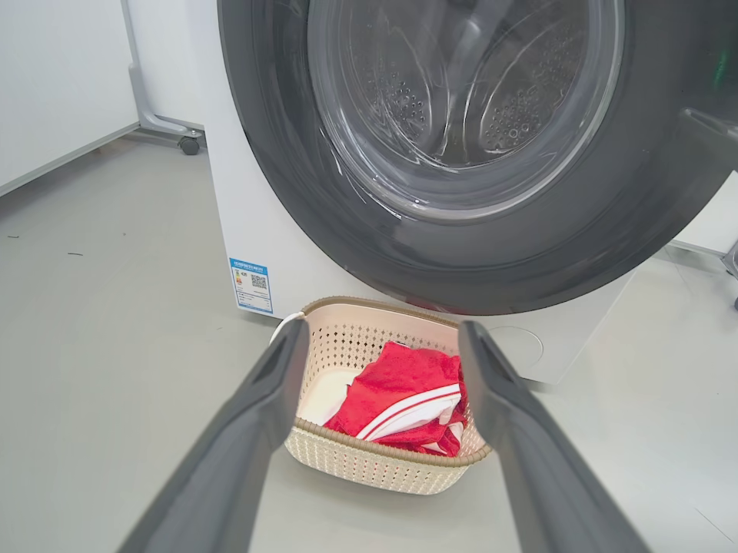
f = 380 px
Next: the washing machine seen at (260,215) or the basket seen at (390,458), which is closer to the camera? Reply in plain English. -> Looks like the basket.
In terms of distance to the camera, which is greater: the point at (18,226) or the point at (84,517)? Reply in plain English. -> The point at (18,226).
What's the camera depth reading for the point at (646,473)? (in inches) Reply in plain English. -> Approximately 20 in.
Of the point at (98,81) and the point at (306,442), which is a longer way from the camera? Reply in plain English. -> The point at (98,81), by depth.
Looking at this photo, what's the depth of the point at (464,31)? (in inches) Reply in plain English. -> I'd estimate 15 in.
How far back from the lens is the point at (56,329)? (in inches) Reply in plain English. -> The point at (56,329) sits about 24 in away.
